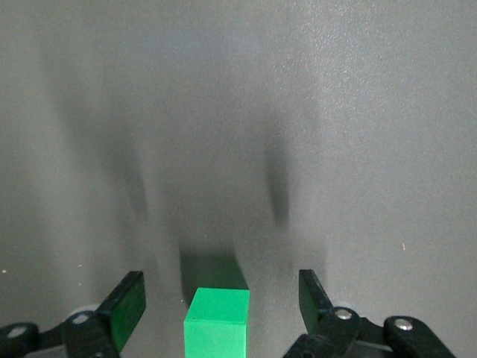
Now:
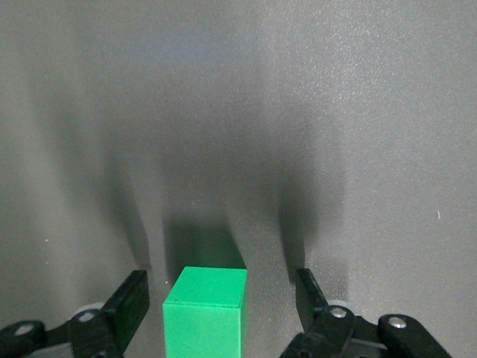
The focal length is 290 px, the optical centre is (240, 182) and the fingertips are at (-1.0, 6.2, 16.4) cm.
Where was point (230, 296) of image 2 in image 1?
[237, 314]
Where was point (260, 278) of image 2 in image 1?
[260, 297]
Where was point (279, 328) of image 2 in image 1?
[274, 336]
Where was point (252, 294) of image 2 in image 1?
[253, 311]
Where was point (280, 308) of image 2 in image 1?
[276, 321]
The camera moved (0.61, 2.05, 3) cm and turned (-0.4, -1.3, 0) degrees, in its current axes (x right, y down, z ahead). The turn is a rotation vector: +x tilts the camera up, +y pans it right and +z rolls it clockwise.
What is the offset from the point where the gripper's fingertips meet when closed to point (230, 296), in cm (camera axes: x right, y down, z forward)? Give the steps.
Match in image 1: (237, 314)
Lens distortion: small
With the camera's turn undone = (237, 314) rotated by (0.4, 1.3, 0) degrees = (244, 312)
Disparity in y = 312 − 296 = 16 px
Pixels from centre = 312 − 182 = 130 px
Depth = (focal length × move down − pixels from centre × move ahead) ÷ disparity = (290 × 2.05 − 130 × 3) ÷ 16 = (594.5 − 390) ÷ 16 = 204.5 ÷ 16 = 12.8 cm
Right of the camera = (x − centre x) × depth ÷ focal length = (230 − 240) × 12.8 ÷ 290 = -0.4 cm
Down from the camera = (y − centre y) × depth ÷ focal length = (296 − 182) × 12.8 ÷ 290 = 5.0 cm
Offset = (right, down, depth) − fingertips = (-0.4, 5.0, 12.8) − (-1.0, 6.2, 16.4) = (0.6, -1.2, -3.6) cm
Between the fingers? maybe
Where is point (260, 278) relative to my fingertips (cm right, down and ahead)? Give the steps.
Match in image 1: (260, 297)
Lens distortion: small
With the camera's turn undone = (260, 297) rotated by (0.4, 1.3, 0) degrees = (267, 295)
Disparity in y = 295 − 278 = 17 px
Pixels from centre = 295 − 182 = 113 px
Depth = (focal length × move down − pixels from centre × move ahead) ÷ disparity = (290 × 2.05 − 113 × 3) ÷ 17 = (594.5 − 339) ÷ 17 = 255.5 ÷ 17 = 15.0 cm
Right of the camera = (x − centre x) × depth ÷ focal length = (260 − 240) × 15.0 ÷ 290 = 1.0 cm
Down from the camera = (y − centre y) × depth ÷ focal length = (278 − 182) × 15.0 ÷ 290 = 5.0 cm
Offset = (right, down, depth) − fingertips = (1.0, 5.0, 15.0) − (-1.0, 6.2, 16.4) = (2.0, -1.2, -1.4) cm
Between the fingers? maybe
